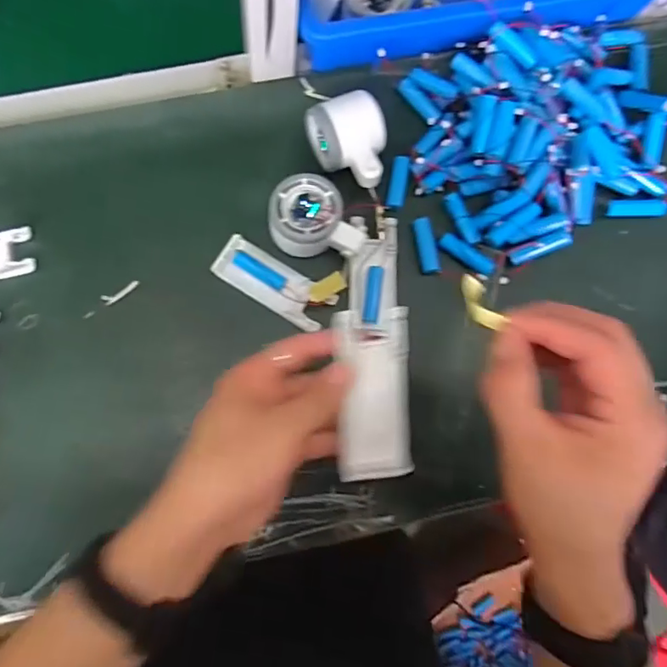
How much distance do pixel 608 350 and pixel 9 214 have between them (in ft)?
1.518

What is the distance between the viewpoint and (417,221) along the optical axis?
0.472 m

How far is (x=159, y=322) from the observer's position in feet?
1.544

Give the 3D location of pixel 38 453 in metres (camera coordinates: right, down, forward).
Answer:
(-0.247, 0.100, 0.432)

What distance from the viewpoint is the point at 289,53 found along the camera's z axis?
443 mm

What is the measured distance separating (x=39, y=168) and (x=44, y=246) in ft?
0.228

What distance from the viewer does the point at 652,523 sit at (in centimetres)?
66.3

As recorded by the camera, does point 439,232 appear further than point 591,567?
Yes

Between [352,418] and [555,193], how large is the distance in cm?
28.9

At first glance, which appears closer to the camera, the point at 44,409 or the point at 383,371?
the point at 383,371

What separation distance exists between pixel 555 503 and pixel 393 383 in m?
0.106

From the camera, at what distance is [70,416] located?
442 mm

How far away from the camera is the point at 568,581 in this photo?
0.955 feet

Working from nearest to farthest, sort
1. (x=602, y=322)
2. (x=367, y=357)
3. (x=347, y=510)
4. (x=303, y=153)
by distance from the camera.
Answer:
(x=602, y=322), (x=367, y=357), (x=347, y=510), (x=303, y=153)

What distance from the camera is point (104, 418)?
45.0 centimetres

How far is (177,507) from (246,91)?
0.372m

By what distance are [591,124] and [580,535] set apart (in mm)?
371

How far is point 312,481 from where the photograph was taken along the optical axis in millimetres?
428

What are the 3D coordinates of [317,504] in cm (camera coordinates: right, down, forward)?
(-1.4, 13.3, 43.1)

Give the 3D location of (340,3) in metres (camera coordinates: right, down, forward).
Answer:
(0.007, -0.297, 0.453)

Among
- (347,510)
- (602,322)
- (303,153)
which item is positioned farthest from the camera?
(303,153)

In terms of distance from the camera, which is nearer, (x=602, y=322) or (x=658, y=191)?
(x=602, y=322)

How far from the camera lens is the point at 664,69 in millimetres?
558
